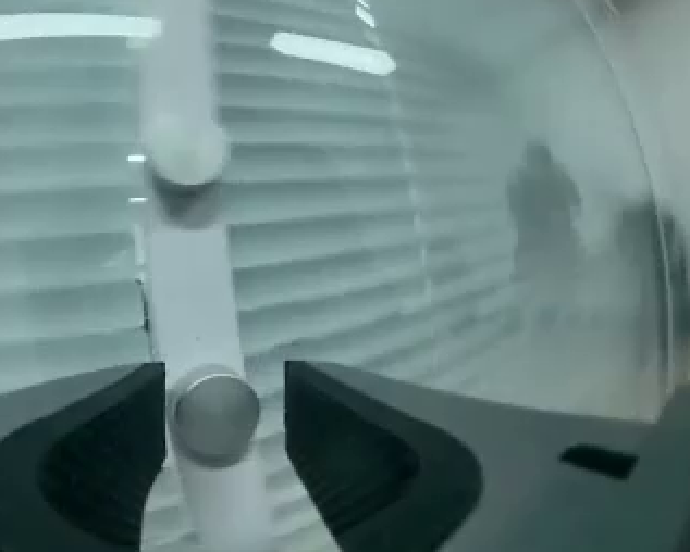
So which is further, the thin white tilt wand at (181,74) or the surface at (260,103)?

surface at (260,103)

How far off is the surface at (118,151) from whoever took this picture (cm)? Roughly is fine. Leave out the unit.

12

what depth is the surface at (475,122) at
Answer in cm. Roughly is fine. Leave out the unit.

28

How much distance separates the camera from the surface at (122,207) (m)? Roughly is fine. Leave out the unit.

0.12

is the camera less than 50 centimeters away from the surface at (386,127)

Yes.

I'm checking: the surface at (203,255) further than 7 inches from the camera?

No.

